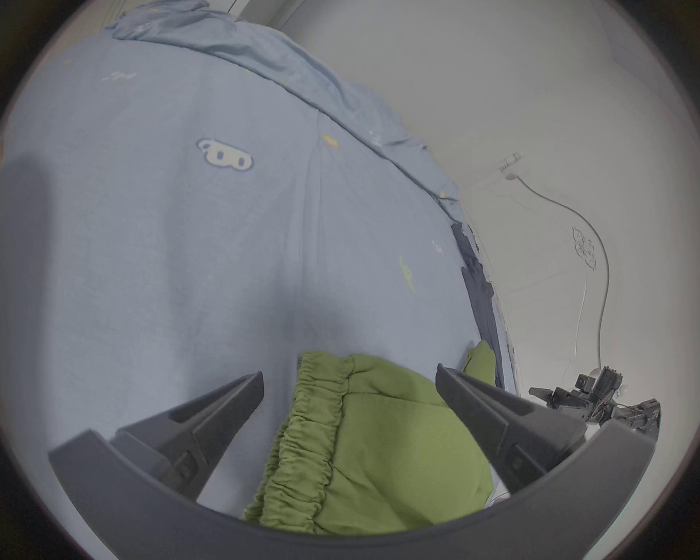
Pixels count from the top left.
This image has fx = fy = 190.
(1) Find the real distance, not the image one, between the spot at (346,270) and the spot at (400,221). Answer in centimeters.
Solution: ~18.6 centimetres
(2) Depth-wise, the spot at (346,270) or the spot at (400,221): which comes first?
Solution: the spot at (346,270)
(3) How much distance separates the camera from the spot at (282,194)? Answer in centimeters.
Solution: ~15.4 centimetres
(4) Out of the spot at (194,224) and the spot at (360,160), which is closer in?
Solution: the spot at (194,224)
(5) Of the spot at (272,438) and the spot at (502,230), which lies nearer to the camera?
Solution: the spot at (272,438)
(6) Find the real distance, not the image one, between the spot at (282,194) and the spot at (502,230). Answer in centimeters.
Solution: ~117.8 centimetres
